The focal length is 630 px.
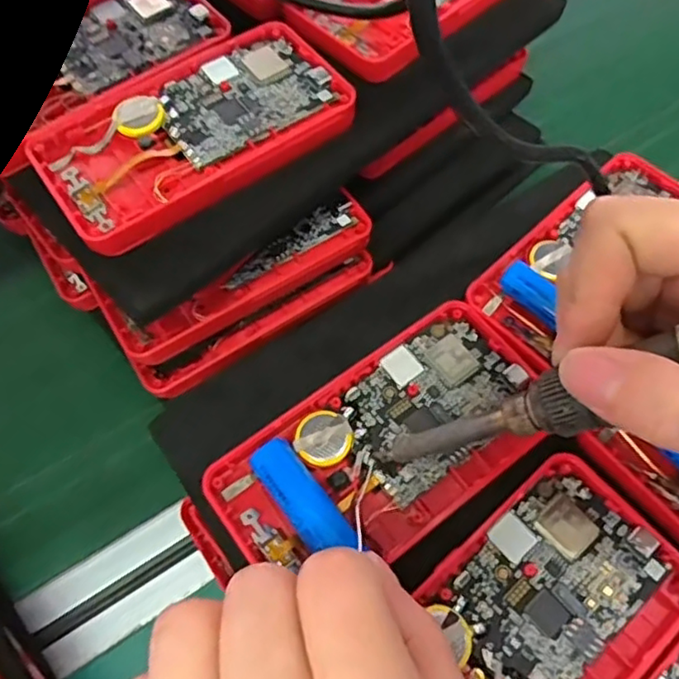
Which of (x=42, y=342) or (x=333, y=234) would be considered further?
(x=42, y=342)

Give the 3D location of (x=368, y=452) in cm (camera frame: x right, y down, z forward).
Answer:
(1.0, 4.0, 22.2)

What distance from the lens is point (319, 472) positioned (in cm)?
21.6

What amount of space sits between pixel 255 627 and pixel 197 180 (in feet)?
0.54

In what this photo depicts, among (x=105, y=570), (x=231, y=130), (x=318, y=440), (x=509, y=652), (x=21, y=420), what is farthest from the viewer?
(x=21, y=420)

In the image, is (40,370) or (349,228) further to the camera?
(40,370)

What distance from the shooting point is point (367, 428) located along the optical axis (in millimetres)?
226

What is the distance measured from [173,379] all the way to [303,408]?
83 millimetres

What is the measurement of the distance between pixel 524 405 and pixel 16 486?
251mm

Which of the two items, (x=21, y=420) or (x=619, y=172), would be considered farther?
(x=21, y=420)

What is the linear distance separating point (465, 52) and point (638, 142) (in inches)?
6.93

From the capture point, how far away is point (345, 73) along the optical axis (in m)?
0.27

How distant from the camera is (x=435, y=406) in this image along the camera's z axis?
0.23 m

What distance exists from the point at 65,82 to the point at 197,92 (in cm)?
5.6

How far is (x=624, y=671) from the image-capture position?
0.630ft

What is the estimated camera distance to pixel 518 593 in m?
0.20

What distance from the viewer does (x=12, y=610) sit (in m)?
0.27

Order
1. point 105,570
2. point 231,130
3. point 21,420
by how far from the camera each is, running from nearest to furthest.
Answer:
1. point 231,130
2. point 105,570
3. point 21,420

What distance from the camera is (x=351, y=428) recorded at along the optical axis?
0.23 meters

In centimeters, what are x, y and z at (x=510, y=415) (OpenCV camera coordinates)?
(5.0, 2.2, 18.3)

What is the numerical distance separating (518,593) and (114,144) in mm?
221

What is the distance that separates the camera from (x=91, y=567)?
0.928 ft

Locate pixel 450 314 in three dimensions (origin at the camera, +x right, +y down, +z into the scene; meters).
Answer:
(0.043, -0.010, 0.244)
